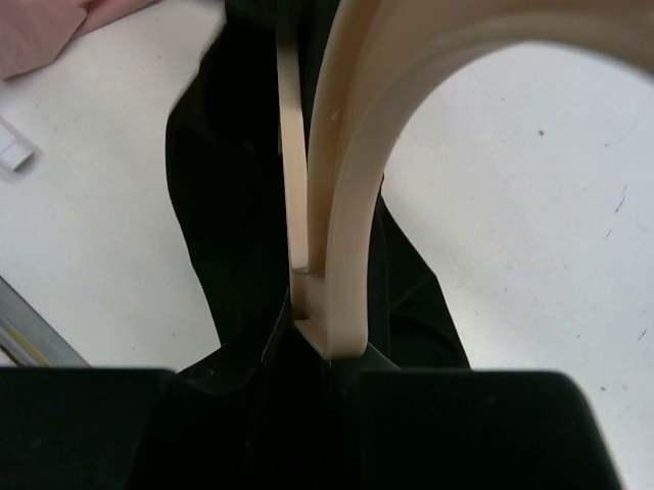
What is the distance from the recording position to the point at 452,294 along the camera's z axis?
39.0cm

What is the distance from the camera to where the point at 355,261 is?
0.092 metres

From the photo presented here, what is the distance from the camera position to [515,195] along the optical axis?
0.415 meters

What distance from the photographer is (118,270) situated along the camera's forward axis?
38.1 cm

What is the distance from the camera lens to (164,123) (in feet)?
1.360

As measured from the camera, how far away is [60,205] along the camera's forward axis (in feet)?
1.285

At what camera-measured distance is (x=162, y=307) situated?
1.232ft

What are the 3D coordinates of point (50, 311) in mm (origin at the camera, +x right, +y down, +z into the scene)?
(-259, 57, 370)

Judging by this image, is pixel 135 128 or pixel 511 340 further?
pixel 135 128

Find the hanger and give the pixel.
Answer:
(342, 204)

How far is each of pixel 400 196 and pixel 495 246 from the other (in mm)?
108

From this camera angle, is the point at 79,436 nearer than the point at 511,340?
Yes

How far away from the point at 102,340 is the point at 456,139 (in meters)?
0.404

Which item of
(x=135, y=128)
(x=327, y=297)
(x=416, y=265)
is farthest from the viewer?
(x=135, y=128)

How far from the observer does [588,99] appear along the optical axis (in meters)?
0.442

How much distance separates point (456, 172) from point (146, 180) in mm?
317

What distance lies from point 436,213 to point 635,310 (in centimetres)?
21.8

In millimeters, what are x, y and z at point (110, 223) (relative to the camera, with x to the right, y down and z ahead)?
(-213, -28, 390)
